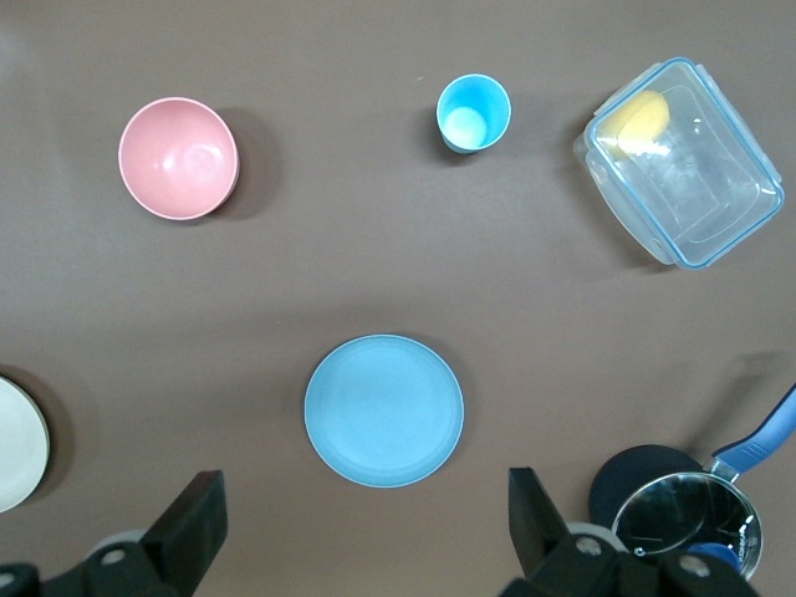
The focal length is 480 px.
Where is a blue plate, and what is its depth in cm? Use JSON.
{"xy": [382, 404], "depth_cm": 62.1}
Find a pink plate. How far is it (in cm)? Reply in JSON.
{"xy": [178, 152], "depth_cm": 57.9}
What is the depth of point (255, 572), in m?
0.656
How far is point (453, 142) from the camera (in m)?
0.540
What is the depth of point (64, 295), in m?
0.617
